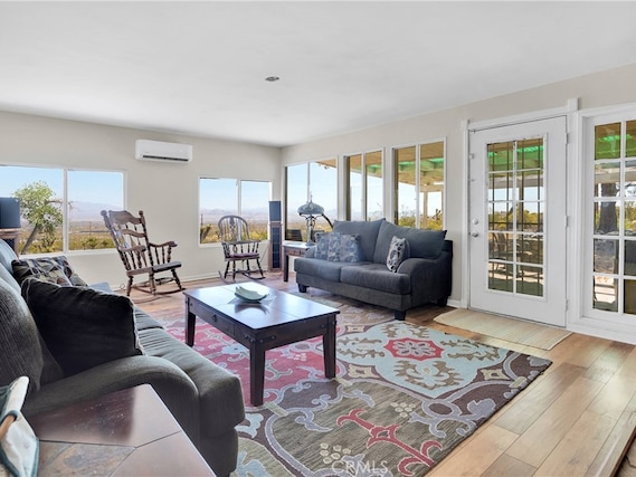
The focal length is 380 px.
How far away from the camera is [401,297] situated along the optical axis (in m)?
4.01

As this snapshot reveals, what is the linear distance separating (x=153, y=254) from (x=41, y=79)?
3.01 m

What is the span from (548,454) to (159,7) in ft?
10.5

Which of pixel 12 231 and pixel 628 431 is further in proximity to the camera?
pixel 12 231

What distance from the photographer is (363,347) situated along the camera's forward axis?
323 centimetres

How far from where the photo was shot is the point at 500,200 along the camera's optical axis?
168 inches

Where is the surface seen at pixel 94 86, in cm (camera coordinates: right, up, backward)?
(-218, 148, -366)

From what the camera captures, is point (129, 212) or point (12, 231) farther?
point (129, 212)

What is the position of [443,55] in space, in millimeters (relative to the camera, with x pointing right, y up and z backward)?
(985, 1447, -3076)

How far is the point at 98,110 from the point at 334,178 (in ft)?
11.3

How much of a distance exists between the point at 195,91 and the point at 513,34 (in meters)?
2.84

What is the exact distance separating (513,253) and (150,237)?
4933mm

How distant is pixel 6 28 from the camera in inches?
98.7

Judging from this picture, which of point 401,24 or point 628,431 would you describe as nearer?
point 628,431

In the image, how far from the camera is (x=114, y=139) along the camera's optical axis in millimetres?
5357

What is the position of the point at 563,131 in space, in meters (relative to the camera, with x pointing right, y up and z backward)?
(2.33, 1.02, -3.74)

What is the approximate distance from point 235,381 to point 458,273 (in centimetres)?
361

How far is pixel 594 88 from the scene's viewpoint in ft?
11.7

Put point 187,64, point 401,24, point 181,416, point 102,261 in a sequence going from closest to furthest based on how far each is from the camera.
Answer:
1. point 181,416
2. point 401,24
3. point 187,64
4. point 102,261

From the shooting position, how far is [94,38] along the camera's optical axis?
8.72 ft

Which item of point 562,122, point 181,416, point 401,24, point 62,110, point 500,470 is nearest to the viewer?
point 181,416

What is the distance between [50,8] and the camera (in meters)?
2.27

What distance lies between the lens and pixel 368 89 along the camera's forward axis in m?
3.92
